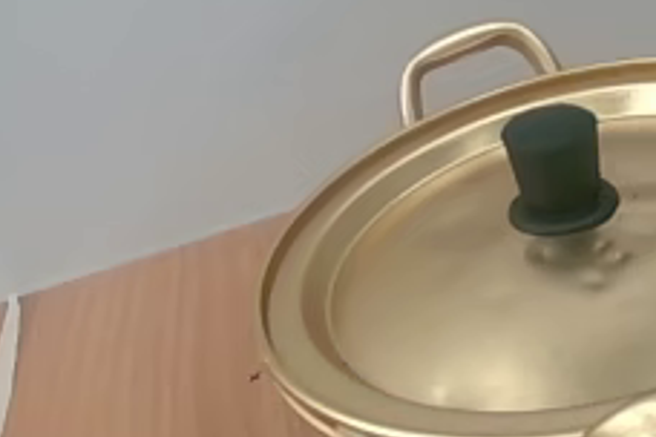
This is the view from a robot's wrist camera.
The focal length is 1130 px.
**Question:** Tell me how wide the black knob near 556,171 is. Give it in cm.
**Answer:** I'd say 2.0 centimetres.

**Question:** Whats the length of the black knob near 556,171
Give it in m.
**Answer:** Maybe 0.032 metres.

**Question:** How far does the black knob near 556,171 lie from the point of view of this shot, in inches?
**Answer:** Maybe 10.5 inches.

